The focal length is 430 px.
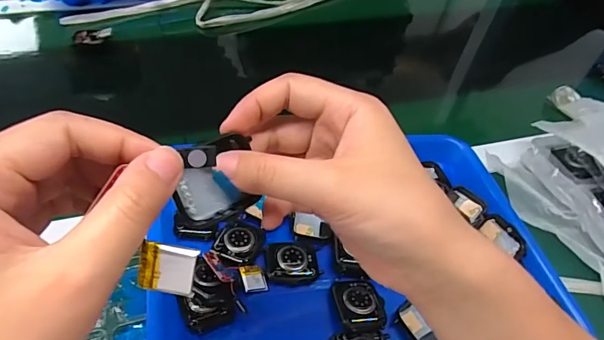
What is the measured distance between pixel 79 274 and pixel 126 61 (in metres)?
1.059

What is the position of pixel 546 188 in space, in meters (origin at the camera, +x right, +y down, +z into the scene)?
(0.244, 0.019, 0.452)

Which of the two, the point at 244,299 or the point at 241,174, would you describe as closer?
the point at 241,174

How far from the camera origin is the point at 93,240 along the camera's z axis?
12.5 cm

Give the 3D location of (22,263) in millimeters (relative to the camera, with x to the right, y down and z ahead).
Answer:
(-81, 27, 121)

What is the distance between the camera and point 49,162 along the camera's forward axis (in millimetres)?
137

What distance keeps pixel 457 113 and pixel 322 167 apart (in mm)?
924

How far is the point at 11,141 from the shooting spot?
12.8 cm

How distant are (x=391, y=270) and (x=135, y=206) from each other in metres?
0.120

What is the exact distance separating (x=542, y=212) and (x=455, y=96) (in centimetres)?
60.7

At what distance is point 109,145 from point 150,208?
0.028 meters

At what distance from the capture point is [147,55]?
107.8 centimetres

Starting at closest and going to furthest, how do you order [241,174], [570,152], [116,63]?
[241,174]
[570,152]
[116,63]

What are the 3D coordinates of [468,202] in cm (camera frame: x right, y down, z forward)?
(15.4, 3.1, 41.2)

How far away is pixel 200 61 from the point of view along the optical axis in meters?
1.114

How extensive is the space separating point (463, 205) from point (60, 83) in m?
0.965

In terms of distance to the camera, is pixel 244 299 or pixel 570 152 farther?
pixel 570 152

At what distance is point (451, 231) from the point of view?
0.192 metres

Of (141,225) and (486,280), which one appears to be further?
(486,280)

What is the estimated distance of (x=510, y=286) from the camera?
0.203 m

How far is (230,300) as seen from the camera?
0.304 metres

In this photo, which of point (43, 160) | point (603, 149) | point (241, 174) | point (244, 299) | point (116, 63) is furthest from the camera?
point (116, 63)

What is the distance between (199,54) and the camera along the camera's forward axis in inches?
43.60
